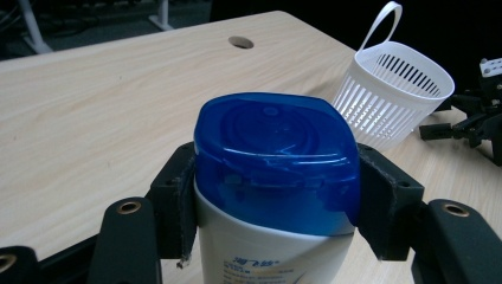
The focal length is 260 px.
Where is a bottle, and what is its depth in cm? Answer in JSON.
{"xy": [272, 236], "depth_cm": 7.3}
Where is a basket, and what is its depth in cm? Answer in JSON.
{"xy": [393, 89], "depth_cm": 27.9}
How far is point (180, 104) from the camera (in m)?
0.327
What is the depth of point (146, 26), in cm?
175.2
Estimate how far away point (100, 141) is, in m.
0.261
